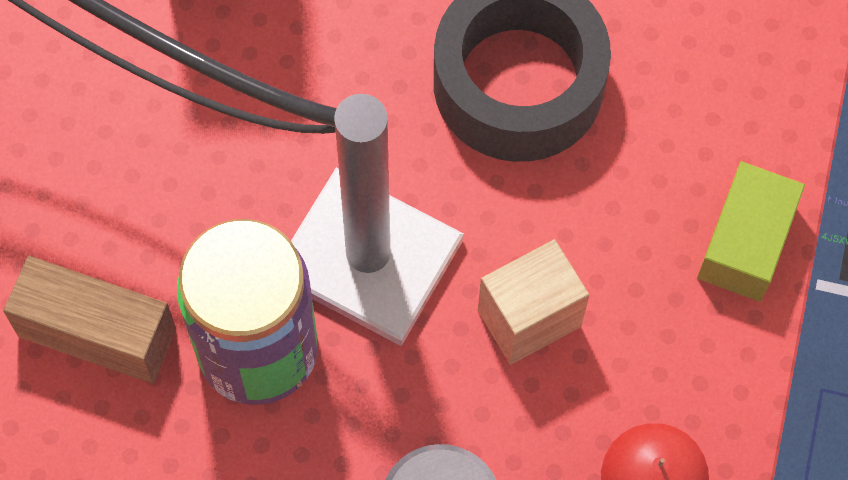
[request] Distance between pixel x=117, y=349 and the block near x=532, y=301 please
[feet]
[reply] The direct distance between pixel x=117, y=349 and the block near x=532, y=301 works out to 0.8 feet.
[request] How far is pixel x=117, y=349 from where the picture was taken (feet)?
[reply] The camera's distance to pixel x=117, y=349 comes out to 4.0 feet.
[request] i need the depth for pixel x=725, y=229
[feet]
[reply] The depth of pixel x=725, y=229 is 4.1 feet.
[request] From the camera, how far is the box near x=751, y=231 (feet)?
[reply] The camera sees the box near x=751, y=231 at a depth of 4.1 feet.
[request] From this vantage point, how far off is pixel x=834, y=455 (feet)?
[reply] The estimated depth of pixel x=834, y=455 from the camera is 7.1 feet.
[request] How far is the block near x=532, y=301 from where the picture was taken (feet)?
[reply] The camera sees the block near x=532, y=301 at a depth of 4.0 feet.
